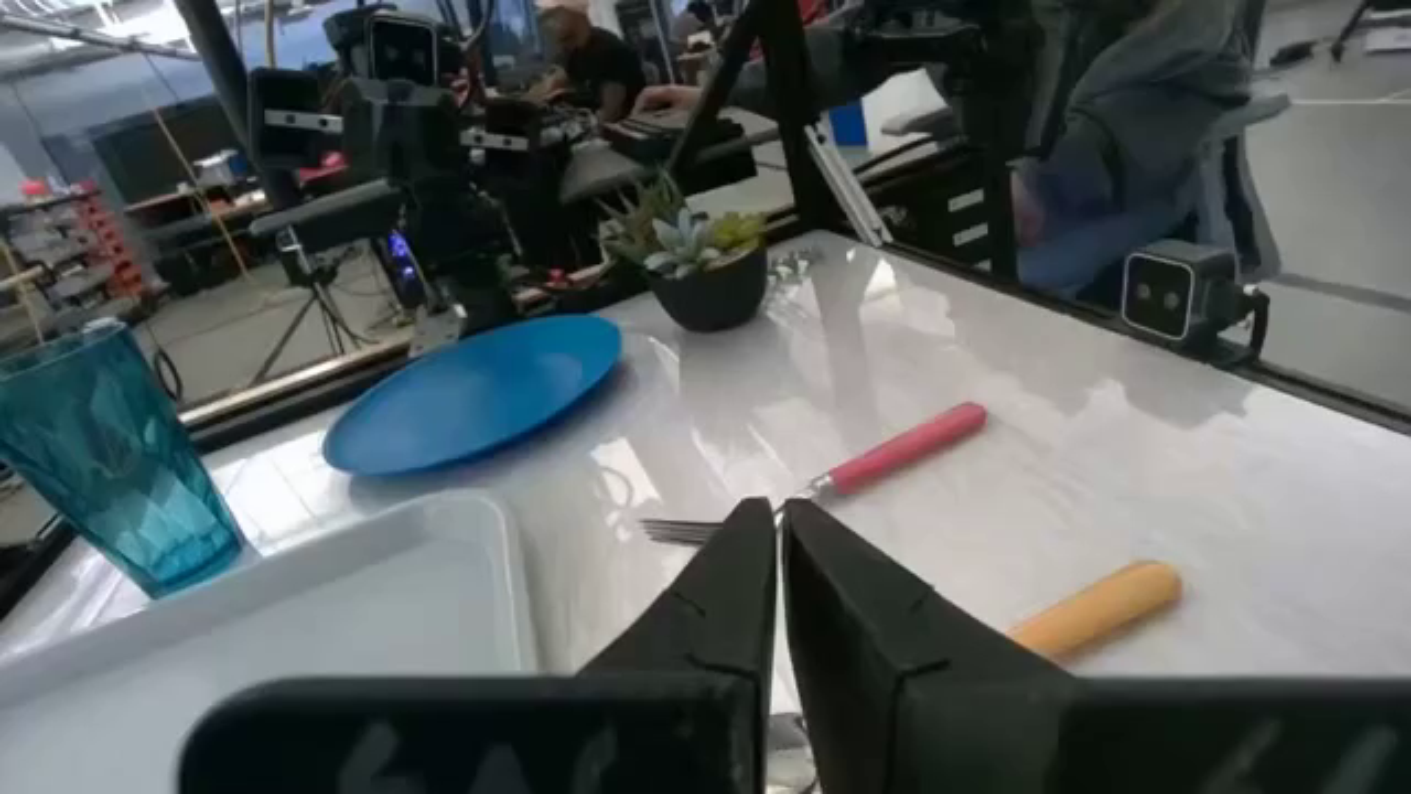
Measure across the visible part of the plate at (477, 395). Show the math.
Real span ≈ 21.9 cm
Opposite edges: (324, 457), (619, 334)
Apparent span = √((619 - 324)² + (457 - 334)²) = 320 px
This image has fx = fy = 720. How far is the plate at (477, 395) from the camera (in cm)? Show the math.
Depth = focal length × real span / apparent span = 720 × 21.9 / 320 = 49.3 cm
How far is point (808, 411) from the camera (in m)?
0.397
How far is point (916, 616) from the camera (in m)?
0.068
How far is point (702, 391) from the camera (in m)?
0.450
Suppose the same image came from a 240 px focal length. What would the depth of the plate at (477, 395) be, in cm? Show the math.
Depth = focal length × real span / apparent span = 240 × 21.9 / 320 = 16.4 cm
